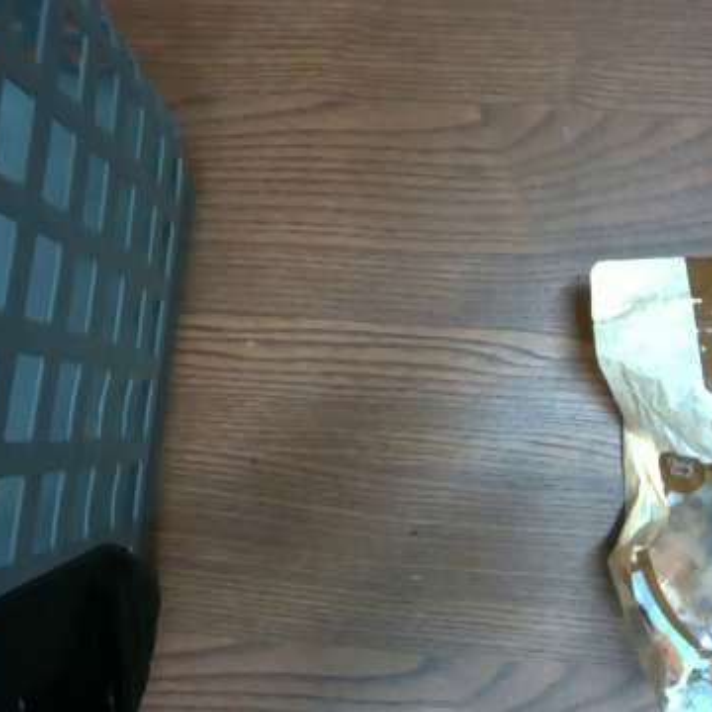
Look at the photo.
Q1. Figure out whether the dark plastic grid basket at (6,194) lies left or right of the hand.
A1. left

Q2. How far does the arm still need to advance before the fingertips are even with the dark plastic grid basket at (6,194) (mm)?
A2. 107

